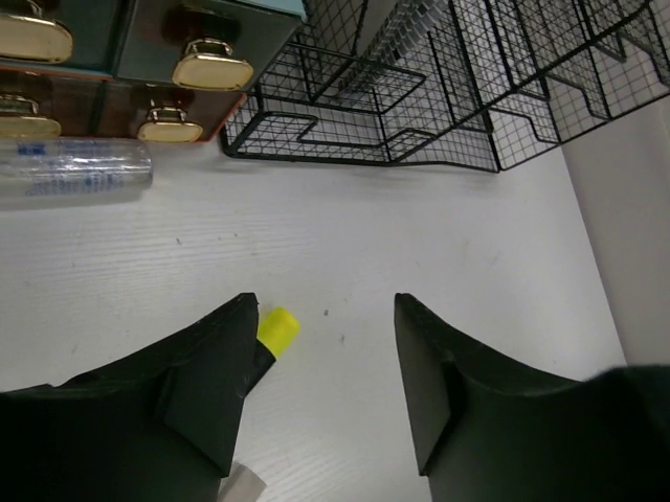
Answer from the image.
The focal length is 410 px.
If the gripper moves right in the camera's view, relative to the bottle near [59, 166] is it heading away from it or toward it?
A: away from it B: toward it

A: away from it

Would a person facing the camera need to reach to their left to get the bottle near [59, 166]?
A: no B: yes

A: no

